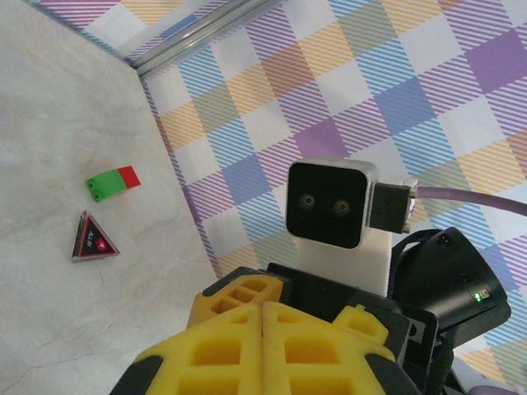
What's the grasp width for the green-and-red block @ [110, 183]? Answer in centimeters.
Around 3.1 cm, I'd say.

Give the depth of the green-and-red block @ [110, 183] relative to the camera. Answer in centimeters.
It's 42.8 cm away.

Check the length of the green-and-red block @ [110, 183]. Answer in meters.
Roughly 0.068 m.

